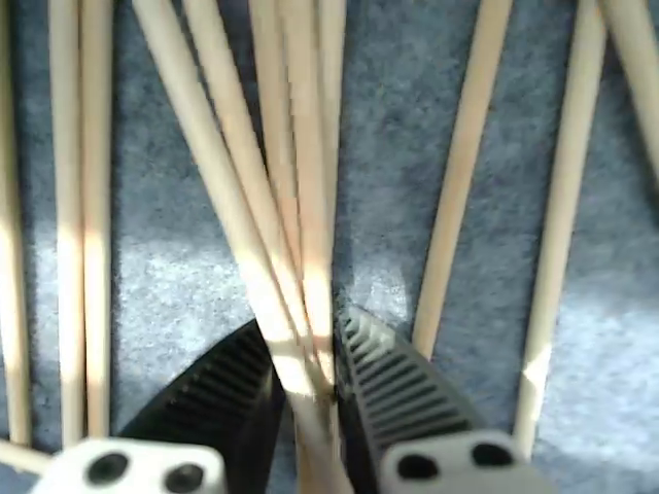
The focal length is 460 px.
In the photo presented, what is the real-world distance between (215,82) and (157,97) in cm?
2.4

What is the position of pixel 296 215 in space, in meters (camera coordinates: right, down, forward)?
(-0.008, -0.007, 0.114)

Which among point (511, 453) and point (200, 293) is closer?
point (511, 453)

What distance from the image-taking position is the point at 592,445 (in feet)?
0.454

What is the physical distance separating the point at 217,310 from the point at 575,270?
9.6cm

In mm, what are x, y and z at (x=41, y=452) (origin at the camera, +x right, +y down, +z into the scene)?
(-92, 67, 149)

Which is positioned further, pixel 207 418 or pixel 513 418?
pixel 513 418

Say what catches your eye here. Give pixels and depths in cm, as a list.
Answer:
- grey counter [412,124]: 11.1 cm

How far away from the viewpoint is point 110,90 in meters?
0.113

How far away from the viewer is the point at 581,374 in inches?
5.12

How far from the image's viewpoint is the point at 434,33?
0.104 meters

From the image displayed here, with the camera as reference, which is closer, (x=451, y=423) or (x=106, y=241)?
(x=451, y=423)

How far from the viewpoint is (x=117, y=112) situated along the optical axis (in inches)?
4.54

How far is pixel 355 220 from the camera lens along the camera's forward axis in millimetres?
120

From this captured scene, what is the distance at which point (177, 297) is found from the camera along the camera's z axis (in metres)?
0.132

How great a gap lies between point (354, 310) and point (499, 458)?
54 mm

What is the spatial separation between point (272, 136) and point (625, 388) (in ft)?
0.391

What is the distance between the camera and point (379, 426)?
86mm
